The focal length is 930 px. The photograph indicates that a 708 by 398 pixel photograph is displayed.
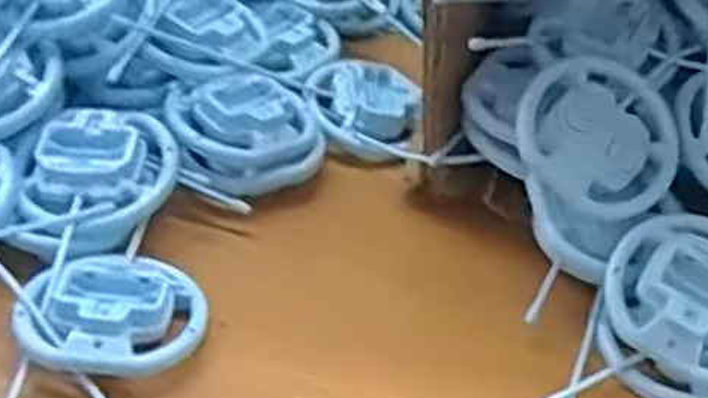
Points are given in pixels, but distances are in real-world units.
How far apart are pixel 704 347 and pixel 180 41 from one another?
422 mm

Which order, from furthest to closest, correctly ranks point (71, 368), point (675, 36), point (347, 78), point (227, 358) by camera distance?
1. point (347, 78)
2. point (675, 36)
3. point (227, 358)
4. point (71, 368)

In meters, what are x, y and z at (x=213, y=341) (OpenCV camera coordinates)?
(-0.086, 0.088, 0.578)

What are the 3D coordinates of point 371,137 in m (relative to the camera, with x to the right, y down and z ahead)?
(0.013, -0.047, 0.717)

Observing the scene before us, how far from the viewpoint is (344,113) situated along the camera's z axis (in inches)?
28.41

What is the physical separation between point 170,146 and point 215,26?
0.381 ft

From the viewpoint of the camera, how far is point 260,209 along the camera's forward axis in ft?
2.218

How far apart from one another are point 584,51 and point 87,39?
0.344m

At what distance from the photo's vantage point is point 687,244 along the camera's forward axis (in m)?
0.540

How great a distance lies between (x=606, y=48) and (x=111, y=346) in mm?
361

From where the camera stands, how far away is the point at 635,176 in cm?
58.3

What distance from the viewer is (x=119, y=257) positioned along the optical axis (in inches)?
23.31

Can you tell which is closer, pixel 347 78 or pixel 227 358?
pixel 227 358

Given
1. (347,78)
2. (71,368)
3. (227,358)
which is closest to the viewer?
(71,368)

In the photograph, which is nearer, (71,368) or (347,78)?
(71,368)

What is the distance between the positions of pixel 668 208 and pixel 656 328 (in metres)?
0.108

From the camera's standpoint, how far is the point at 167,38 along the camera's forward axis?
69.3 centimetres

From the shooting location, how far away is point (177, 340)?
21.36 inches

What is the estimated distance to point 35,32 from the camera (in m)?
0.653

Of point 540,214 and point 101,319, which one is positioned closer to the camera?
point 101,319

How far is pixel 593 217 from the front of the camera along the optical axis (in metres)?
0.569

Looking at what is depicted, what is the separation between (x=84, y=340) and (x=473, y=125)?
0.284 metres

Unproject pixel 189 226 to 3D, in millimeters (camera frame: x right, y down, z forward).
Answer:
(-114, 19, 656)
